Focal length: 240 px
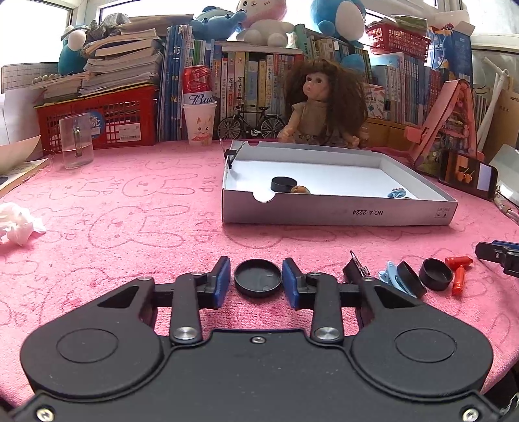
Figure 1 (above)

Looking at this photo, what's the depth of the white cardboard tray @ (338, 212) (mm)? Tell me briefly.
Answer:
Around 232 mm.
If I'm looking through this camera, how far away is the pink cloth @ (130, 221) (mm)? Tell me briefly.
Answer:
I'd estimate 225 mm.
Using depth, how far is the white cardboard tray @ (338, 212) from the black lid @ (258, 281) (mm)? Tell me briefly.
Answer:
roughly 118 mm
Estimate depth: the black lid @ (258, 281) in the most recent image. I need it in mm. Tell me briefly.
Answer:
I'd say 155 mm.
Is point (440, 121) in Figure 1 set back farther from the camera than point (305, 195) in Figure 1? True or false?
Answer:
true
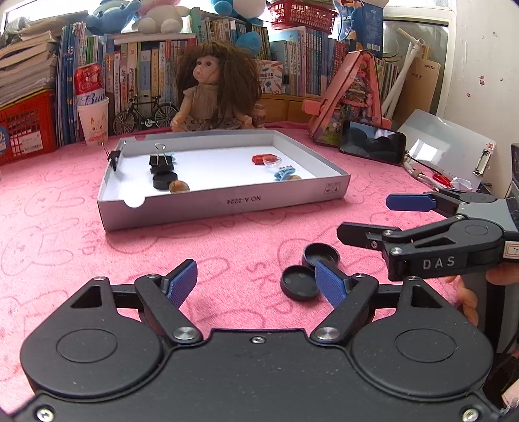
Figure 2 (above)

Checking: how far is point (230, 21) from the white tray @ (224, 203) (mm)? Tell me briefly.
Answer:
roughly 583 mm
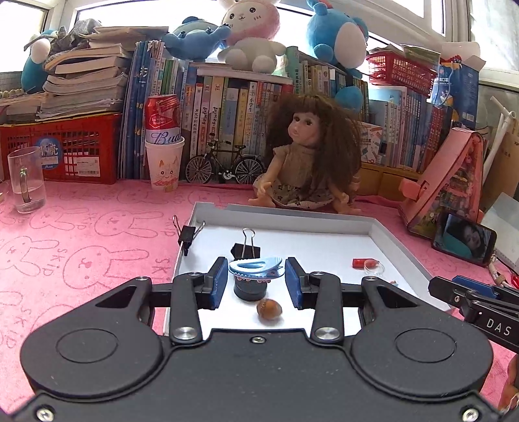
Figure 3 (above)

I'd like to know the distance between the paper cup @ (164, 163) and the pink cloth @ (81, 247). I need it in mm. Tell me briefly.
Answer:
That's roughly 219 mm.
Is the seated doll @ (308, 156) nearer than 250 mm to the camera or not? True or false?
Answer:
false
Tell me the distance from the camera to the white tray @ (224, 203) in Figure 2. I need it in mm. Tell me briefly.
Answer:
That's 245 mm.
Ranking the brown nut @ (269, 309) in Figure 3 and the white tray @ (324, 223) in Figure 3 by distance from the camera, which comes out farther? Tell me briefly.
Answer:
The white tray lies farther out.
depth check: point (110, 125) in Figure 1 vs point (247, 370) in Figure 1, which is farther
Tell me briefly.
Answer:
Farther: point (110, 125) in Figure 1
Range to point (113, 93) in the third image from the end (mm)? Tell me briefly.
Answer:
It's about 462 mm away.
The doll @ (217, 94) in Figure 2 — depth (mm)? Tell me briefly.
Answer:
About 485 mm from the camera.
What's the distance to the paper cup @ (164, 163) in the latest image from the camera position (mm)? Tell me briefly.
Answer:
415 mm from the camera.
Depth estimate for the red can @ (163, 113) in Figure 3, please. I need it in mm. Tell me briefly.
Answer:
I'd estimate 373 mm.
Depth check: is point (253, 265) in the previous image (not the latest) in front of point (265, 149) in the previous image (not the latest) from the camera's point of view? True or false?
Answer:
true
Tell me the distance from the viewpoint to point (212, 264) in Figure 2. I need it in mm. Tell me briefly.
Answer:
Roughly 194 mm.
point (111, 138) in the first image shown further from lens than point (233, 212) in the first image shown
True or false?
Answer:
true
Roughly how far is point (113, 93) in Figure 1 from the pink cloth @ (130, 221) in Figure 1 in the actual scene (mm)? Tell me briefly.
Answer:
Estimated: 427 mm.
